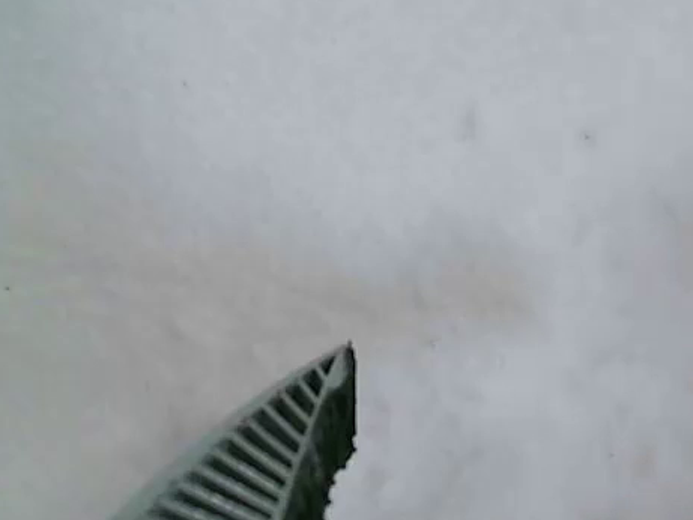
### Give the depth of the point at <146, 286> relative to the camera.
173 mm.

### Give the depth of the point at <118, 17> relative to the camera.
183 mm.

### Give the depth of the point at <42, 423> relative to the camera.
171 mm.

### Give the depth of the point at <382, 302> relative to the camera.
167 mm.

### Give the depth of the point at <439, 457> relative to the camera.
161 mm.

### Give the depth of the point at <217, 78> relative to the camera.
178 mm.

### So how far away from us is the point at <57, 131> in this picture?
Around 180 mm.

